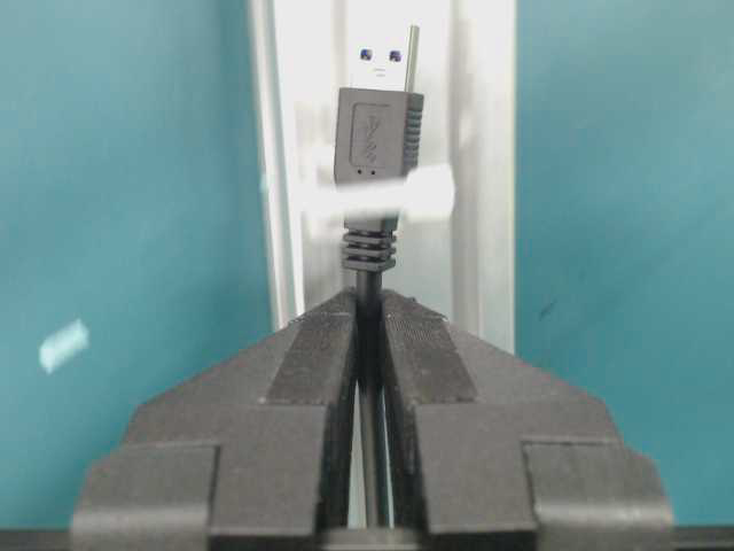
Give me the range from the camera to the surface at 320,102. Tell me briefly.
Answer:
Somewhere near 17.2cm.
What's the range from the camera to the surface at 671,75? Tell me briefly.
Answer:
About 23.5cm from the camera.
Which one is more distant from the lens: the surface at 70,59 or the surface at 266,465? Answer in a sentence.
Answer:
The surface at 70,59 is deeper.
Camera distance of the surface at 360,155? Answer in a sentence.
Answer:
It's roughly 12.8cm from the lens.
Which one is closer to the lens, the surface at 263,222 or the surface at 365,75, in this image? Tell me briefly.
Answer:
Closer: the surface at 365,75
